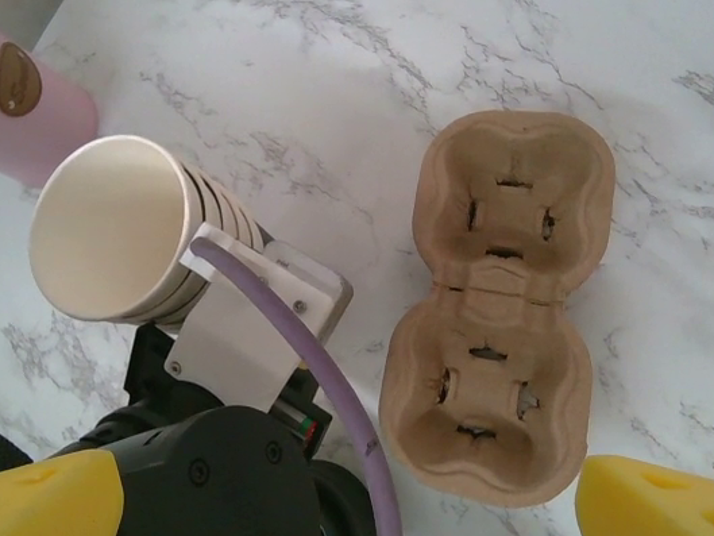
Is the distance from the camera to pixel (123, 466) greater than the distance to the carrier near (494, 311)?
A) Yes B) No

B) No

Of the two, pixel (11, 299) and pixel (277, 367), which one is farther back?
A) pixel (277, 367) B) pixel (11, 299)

B) pixel (11, 299)

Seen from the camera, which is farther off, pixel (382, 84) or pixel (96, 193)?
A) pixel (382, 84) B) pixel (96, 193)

A) pixel (382, 84)

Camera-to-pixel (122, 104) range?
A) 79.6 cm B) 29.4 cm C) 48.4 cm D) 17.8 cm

C) 48.4 cm

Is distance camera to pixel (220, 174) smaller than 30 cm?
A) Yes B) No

B) No

